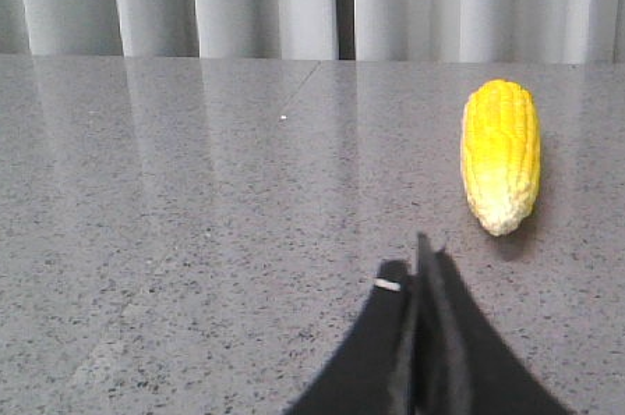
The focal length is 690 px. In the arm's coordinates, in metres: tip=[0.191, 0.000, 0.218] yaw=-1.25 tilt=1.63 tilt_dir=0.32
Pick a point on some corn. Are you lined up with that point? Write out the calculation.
Corn: at (502, 153)
Where the gripper would land, going straight down: below the image
Offset right in the image ≈ 0.045 m
Offset up in the image ≈ 0.257 m
Image right, in the arm's axes = (cos(yaw), sin(yaw)) = (cos(-1.25), sin(-1.25)) = (0.315, -0.949)
Image up, in the arm's axes = (-sin(yaw), cos(yaw)) = (0.949, 0.315)
Move = offset right × image right + offset up × image up = 0.045 × (0.315, -0.949) + 0.257 × (0.949, 0.315) = (0.258, 0.038) m
Goal = tip + move = (0.191, 0.000) + (0.258, 0.038) = (0.449, 0.038) m
Distance to move = √(0.258² + 0.038²) = 0.261 m
Lined up (within 0.02 m)? 0.261 ≥ 0.02, so no
